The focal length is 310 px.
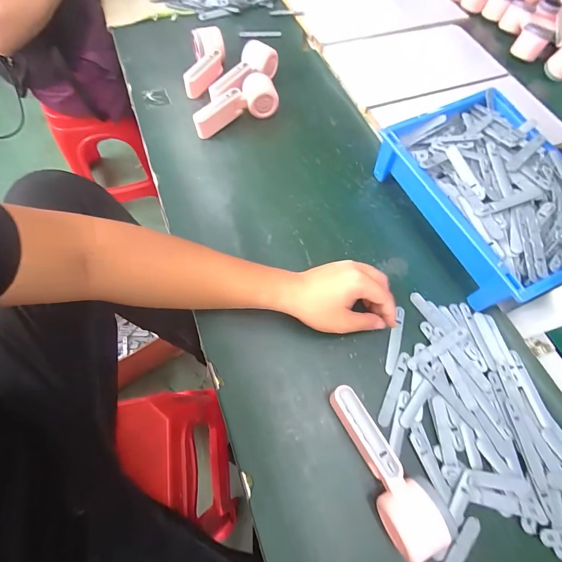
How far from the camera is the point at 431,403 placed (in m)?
0.378

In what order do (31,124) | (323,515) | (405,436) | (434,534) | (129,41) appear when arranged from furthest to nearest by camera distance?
1. (31,124)
2. (129,41)
3. (405,436)
4. (323,515)
5. (434,534)

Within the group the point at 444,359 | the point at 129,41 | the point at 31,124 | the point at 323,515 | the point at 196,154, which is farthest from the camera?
the point at 31,124

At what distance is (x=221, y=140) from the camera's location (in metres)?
0.574

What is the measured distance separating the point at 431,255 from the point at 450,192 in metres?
0.099

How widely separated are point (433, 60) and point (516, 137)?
344 millimetres

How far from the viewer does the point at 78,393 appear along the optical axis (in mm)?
434

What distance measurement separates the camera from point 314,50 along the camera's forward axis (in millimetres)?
683

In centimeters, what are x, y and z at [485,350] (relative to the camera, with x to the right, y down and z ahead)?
(26.9, 9.1, 41.2)

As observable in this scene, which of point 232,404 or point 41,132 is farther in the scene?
point 41,132

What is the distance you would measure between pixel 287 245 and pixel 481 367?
308 millimetres

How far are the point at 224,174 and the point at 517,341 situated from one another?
0.505 meters

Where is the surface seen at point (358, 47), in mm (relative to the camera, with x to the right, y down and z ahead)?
(171, -513, 685)

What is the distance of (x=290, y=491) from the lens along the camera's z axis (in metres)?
0.340

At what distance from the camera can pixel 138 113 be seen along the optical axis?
0.603 m

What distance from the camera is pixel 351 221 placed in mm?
503

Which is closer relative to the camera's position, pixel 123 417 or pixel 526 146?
pixel 526 146

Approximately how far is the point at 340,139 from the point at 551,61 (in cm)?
53.8

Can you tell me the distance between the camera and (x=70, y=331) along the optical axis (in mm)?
444

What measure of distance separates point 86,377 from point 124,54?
0.682 m

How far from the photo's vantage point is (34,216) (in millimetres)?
287

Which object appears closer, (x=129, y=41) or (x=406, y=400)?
(x=406, y=400)

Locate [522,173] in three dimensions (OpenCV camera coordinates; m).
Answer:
(0.327, -0.145, 0.423)
